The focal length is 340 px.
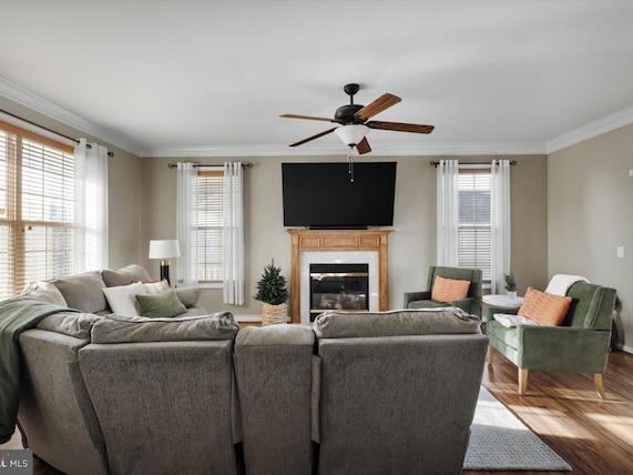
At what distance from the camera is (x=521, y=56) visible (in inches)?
103

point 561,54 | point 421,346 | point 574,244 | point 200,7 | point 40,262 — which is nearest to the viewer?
point 421,346

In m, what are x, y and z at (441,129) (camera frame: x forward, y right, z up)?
(4.41, 1.61, 1.40)

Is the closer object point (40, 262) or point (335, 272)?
point (40, 262)

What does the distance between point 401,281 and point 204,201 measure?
328 cm

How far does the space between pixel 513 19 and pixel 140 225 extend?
521 cm

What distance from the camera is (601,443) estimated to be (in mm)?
2193

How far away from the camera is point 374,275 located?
5138mm

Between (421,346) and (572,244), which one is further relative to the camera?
(572,244)

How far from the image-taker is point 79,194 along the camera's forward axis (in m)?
3.86

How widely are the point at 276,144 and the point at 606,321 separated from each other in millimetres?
4277

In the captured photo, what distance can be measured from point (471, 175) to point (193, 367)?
4.89 meters

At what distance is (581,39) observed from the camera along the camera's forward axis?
2408 millimetres

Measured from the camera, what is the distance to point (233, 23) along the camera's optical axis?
2174 mm

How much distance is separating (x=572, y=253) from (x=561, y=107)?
2081 mm

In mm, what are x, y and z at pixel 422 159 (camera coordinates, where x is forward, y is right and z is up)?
(5195, 1618, 1193)

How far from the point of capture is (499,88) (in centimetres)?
319

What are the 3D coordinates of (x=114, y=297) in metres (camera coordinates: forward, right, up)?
(3.25, -1.96, -0.59)

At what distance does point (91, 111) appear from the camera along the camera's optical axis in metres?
3.70

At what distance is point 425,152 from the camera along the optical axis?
5.16 m

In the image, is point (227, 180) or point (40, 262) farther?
point (227, 180)

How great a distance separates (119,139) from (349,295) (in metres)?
4.00

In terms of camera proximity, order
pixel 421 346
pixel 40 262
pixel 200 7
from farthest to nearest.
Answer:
pixel 40 262 > pixel 200 7 > pixel 421 346
